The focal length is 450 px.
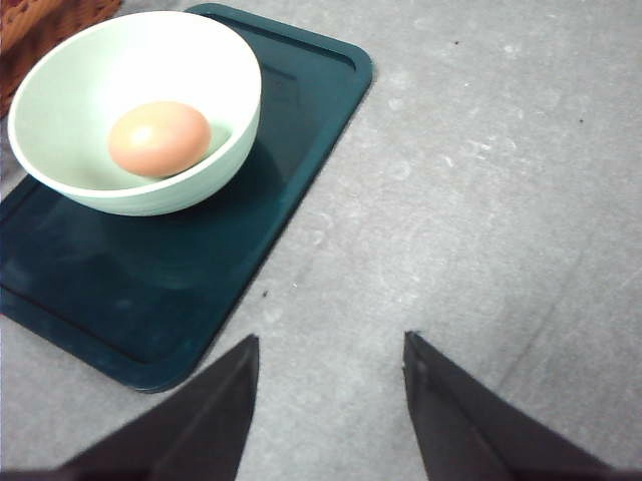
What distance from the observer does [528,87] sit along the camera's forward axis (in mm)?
321

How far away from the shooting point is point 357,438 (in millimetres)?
220

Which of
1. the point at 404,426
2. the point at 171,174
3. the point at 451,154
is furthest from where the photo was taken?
the point at 451,154

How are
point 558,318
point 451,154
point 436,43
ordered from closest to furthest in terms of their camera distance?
point 558,318 → point 451,154 → point 436,43

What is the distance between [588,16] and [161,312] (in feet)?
1.24

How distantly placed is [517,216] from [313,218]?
122mm

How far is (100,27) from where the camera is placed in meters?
0.27

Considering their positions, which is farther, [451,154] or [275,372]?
[451,154]

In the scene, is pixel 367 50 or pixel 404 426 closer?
pixel 404 426

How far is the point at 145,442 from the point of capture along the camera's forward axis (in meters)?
0.07

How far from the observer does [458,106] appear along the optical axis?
0.31 meters

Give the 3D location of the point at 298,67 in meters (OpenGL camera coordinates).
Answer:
(-0.023, 0.125, -0.331)

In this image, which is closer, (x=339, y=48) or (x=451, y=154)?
(x=451, y=154)

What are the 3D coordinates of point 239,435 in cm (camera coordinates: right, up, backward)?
(-2.1, -4.5, -10.4)

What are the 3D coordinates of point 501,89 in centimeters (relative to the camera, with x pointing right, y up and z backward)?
(12.1, 10.6, -32.1)

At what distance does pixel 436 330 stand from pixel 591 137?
17.2 cm

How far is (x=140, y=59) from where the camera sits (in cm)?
28.4

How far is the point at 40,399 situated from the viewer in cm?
23.1

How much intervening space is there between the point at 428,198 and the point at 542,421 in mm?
135

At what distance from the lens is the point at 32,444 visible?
222mm

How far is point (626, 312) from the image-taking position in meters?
0.24

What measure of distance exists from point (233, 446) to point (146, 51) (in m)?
0.26

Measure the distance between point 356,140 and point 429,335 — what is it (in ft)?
0.45
